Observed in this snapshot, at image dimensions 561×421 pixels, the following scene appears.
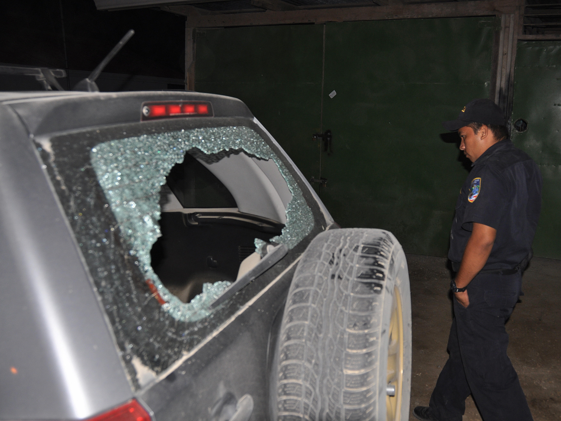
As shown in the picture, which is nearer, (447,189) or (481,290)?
(481,290)

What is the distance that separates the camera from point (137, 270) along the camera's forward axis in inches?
38.5

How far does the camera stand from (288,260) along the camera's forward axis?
166cm

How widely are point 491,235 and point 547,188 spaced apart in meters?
3.80

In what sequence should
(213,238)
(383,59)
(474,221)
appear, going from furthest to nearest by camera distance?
1. (383,59)
2. (213,238)
3. (474,221)

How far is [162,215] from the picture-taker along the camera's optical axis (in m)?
2.75

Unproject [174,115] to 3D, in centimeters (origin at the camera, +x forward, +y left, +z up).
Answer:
(132, 31, 28)

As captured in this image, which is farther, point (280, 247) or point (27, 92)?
point (280, 247)

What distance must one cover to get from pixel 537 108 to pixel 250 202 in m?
4.18

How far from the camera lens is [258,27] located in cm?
591

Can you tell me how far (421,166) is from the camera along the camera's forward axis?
5.45 metres

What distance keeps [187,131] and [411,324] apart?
4.92 feet

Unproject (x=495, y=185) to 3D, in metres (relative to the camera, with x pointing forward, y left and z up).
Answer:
(2.16, -1.02, 0.12)

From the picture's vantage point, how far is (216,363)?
3.52 feet

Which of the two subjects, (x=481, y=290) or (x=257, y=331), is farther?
(x=481, y=290)

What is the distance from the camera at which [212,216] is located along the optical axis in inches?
106

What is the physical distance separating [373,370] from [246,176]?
1131 millimetres

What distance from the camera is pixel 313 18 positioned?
557cm

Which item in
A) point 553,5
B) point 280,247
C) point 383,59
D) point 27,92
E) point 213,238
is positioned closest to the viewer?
point 27,92

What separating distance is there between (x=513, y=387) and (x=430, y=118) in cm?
367

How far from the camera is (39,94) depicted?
1135 millimetres

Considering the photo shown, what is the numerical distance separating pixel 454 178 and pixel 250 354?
4.69m

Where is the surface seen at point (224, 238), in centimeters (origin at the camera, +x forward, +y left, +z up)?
(267, 33, -17)
